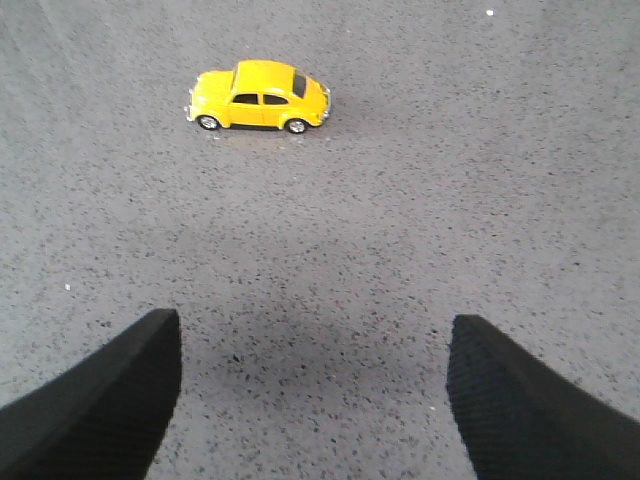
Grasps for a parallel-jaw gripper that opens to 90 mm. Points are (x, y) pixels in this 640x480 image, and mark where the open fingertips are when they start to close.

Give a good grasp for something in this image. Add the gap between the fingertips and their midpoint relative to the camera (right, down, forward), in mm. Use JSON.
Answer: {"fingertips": [[295, 143], [314, 76]], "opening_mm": 74, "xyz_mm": [-9, -94, 384]}

